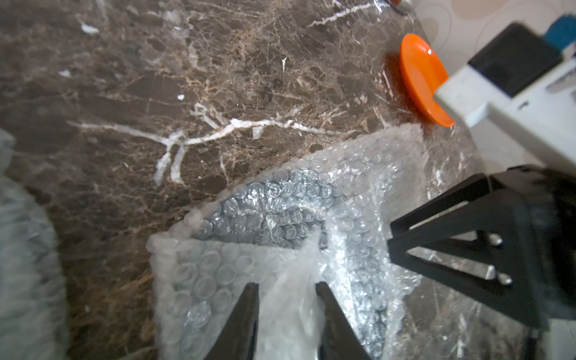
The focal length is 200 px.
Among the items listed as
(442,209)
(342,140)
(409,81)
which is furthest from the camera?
(409,81)

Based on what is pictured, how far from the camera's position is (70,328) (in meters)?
0.087

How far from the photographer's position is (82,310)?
0.294ft

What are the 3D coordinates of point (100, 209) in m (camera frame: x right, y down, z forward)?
(-0.093, 0.014, 0.101)

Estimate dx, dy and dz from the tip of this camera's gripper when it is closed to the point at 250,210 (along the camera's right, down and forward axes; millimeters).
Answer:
(-23, -32, 37)

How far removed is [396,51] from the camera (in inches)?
12.74

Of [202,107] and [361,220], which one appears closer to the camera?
[202,107]

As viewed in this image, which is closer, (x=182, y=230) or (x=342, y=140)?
(x=182, y=230)

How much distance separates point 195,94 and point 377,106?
216 mm

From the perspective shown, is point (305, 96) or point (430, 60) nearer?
point (305, 96)

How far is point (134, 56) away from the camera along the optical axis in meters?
0.126

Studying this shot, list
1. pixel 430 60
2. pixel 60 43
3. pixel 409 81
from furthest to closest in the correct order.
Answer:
1. pixel 430 60
2. pixel 409 81
3. pixel 60 43

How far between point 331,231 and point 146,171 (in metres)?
0.130

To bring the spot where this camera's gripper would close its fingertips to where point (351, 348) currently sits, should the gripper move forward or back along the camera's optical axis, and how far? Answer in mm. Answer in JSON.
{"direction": "back", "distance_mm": 36}

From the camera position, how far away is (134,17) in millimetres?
131

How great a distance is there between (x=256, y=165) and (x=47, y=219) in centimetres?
10.8

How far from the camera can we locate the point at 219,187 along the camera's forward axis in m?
0.133

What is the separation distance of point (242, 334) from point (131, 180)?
95 mm

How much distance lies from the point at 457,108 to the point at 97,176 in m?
0.206

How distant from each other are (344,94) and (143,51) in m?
0.185

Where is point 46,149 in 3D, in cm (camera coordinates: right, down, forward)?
(-11.4, -1.4, 9.6)

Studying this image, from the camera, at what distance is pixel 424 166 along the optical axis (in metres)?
0.278

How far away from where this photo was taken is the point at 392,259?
0.155 metres

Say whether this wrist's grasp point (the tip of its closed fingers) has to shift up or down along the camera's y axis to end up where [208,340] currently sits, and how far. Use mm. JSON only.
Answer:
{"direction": "down", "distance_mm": 32}

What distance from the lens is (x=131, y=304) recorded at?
0.322 feet

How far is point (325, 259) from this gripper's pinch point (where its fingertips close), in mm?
60

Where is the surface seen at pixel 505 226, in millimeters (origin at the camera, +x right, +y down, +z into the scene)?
(115, 23, 105)
